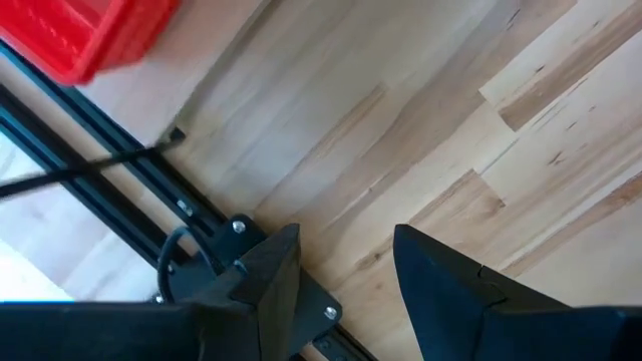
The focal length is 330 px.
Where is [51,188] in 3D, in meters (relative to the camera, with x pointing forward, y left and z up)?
(0.277, 0.234, -0.004)

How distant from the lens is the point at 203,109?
0.258m

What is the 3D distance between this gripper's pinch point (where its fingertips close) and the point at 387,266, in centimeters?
18.4

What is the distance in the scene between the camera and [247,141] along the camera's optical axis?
0.859ft

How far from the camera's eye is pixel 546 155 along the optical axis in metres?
0.246

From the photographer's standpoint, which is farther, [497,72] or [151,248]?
[151,248]

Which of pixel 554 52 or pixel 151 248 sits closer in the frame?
pixel 554 52

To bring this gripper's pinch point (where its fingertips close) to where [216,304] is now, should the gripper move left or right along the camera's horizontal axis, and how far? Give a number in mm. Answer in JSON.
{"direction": "left", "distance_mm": 29}

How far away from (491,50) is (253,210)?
0.720 ft

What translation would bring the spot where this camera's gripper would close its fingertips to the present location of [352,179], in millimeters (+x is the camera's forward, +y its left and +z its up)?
(153, -13, 22)

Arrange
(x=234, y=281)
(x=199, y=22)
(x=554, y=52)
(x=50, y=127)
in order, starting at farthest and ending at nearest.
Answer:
(x=50, y=127) > (x=554, y=52) > (x=199, y=22) > (x=234, y=281)

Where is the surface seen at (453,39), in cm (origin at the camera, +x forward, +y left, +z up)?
(23.1, -9.3, 10.3)

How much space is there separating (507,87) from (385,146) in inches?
3.82

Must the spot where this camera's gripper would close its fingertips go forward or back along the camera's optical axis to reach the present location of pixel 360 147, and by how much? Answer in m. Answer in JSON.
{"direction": "forward", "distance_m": 0.146}

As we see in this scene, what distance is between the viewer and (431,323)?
78 mm

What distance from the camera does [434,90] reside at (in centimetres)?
24.1

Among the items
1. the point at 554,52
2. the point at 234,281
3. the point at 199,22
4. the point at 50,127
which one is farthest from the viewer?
the point at 50,127

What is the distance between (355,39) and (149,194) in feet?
0.690

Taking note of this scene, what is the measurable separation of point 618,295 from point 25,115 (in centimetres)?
51.7

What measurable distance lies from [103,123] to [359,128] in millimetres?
202

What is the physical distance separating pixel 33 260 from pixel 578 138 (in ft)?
1.551

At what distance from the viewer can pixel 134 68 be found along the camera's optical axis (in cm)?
21.5

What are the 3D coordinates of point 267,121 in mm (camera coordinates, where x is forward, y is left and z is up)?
(256, 44, 49)

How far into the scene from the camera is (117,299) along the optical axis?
11.71 inches

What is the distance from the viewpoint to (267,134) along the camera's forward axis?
10.20 inches

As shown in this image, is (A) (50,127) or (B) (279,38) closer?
(B) (279,38)

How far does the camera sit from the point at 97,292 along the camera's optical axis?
298mm
